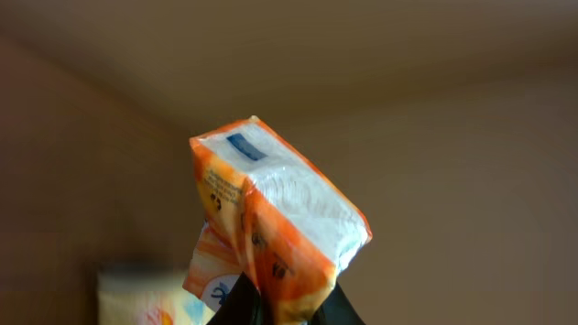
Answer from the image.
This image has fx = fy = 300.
**Which lies at the greater depth: the surface at (82,296) or the surface at (509,284)?**
The surface at (509,284).

**Which lies at the greater depth: the surface at (196,210) or the surface at (60,215)?**
The surface at (196,210).

**Which lies at the greater depth: the surface at (169,152) or the surface at (49,123)?**
The surface at (169,152).

**What's the z-distance of the surface at (461,254) from the camera?**
40.9 cm.

**From the surface at (169,152), how far is the surface at (509,284)?**
47.6 cm.

